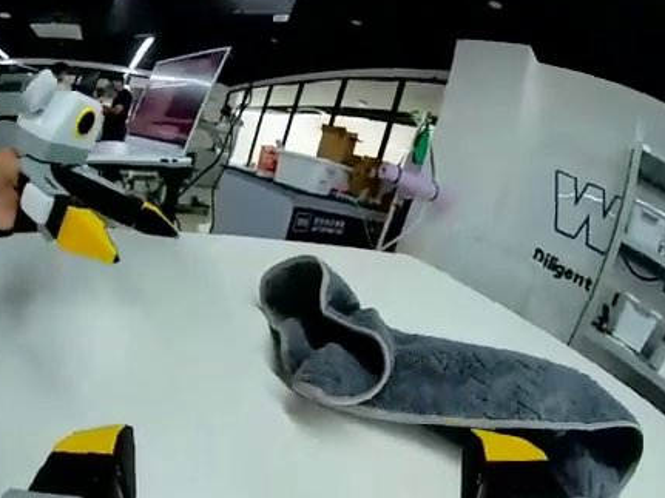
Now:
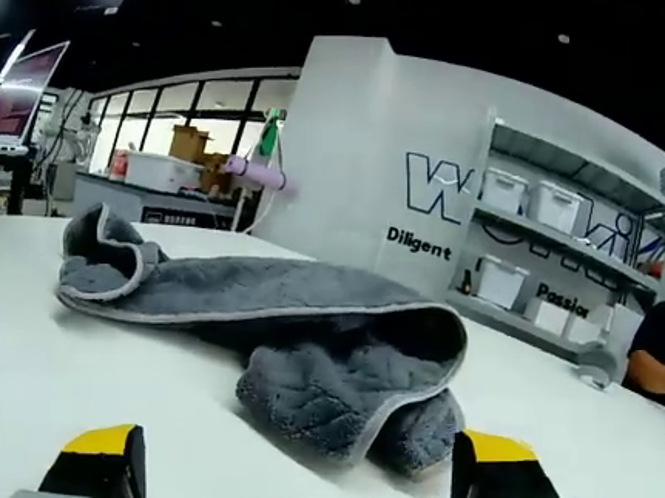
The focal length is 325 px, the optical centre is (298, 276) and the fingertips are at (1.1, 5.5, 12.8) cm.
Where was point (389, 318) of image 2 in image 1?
[597, 433]
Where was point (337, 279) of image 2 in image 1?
[559, 387]
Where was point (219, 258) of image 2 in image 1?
[448, 341]
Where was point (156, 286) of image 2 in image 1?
[395, 377]
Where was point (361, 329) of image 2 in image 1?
[570, 437]
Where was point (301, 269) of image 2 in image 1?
[529, 368]
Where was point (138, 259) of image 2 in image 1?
[385, 353]
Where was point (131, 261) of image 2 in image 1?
[376, 353]
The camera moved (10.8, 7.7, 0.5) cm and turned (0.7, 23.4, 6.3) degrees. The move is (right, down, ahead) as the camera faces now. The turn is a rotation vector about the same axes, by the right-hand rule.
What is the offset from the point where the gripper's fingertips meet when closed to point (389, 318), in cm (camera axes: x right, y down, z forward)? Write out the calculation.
In image 1: (597, 433)
Lens distortion: too large to triangulate
Depth by eye ≈ 24.7 cm
Right of the camera ≈ 7.1 cm
Down from the camera ≈ 3.3 cm
Offset = (right, down, depth) − fingertips = (7.1, 3.3, 24.7) − (1.1, 5.5, 12.8) = (6.0, -2.2, 11.9) cm
Is that point where the fingertips would close? no
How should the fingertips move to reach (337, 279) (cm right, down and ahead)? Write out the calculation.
In image 1: (559, 387)
Lens distortion: too large to triangulate
Depth by eye ≈ 27.5 cm
Right of the camera = (x − centre x) × depth / focal length = (337 − 298) × 27.5 / 325 = 3.3 cm
Down from the camera = (y − centre y) × depth / focal length = (279 − 276) × 27.5 / 325 = 0.3 cm
Offset = (right, down, depth) − fingertips = (3.3, 0.3, 27.5) − (1.1, 5.5, 12.8) = (2.2, -5.2, 14.7) cm
Is that point where the fingertips would close? no
